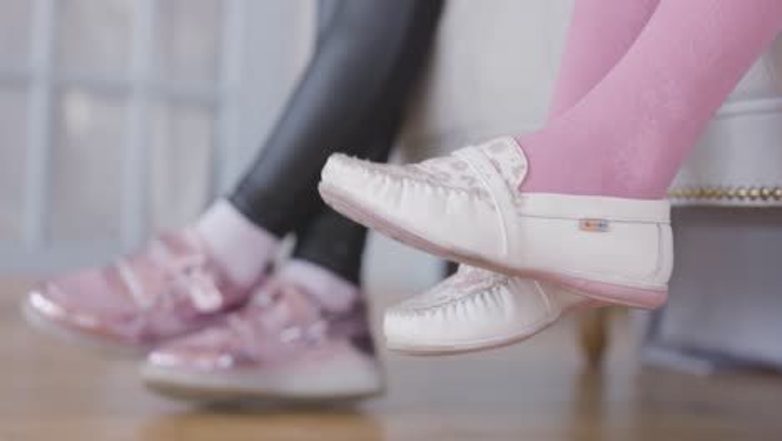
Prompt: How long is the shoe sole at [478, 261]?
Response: Approximately 197 millimetres.

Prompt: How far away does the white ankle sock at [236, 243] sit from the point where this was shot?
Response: Approximately 1145 millimetres.

